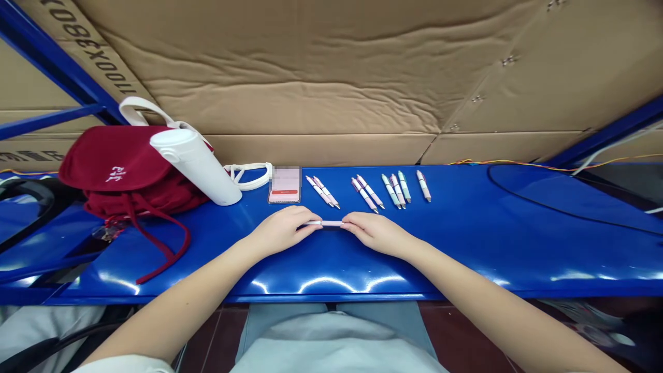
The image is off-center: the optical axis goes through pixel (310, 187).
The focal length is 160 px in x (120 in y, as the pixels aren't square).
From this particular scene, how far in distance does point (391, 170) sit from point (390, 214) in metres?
0.201

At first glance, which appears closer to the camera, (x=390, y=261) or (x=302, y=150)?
(x=390, y=261)

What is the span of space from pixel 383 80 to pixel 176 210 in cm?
54.3

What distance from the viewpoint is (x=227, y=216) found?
1.181 ft

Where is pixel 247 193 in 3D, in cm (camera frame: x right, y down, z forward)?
(-16.0, 2.1, 41.4)

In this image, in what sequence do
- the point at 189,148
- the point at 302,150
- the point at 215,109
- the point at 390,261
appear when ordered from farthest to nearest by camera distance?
the point at 302,150 → the point at 215,109 → the point at 390,261 → the point at 189,148

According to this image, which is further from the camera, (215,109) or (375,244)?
(215,109)

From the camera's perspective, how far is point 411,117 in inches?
15.20

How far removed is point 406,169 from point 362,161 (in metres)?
0.130

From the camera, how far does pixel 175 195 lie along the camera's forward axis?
32.1 centimetres

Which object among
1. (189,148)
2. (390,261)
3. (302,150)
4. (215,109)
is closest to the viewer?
(189,148)

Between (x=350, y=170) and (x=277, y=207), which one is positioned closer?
(x=277, y=207)

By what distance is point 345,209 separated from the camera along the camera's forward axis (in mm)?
362

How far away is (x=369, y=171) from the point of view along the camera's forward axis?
46.9 centimetres

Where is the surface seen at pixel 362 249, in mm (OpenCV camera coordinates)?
(93, 145, 289)

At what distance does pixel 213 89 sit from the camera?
329 millimetres

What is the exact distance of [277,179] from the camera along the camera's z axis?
447 millimetres

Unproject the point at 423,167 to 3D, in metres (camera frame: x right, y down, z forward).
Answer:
(0.349, -0.080, 0.500)

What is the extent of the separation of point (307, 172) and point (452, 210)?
1.190 ft

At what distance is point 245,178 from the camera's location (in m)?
0.481

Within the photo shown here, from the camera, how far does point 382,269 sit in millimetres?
269

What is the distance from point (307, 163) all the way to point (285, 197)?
162mm

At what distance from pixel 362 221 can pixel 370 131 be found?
0.303 metres
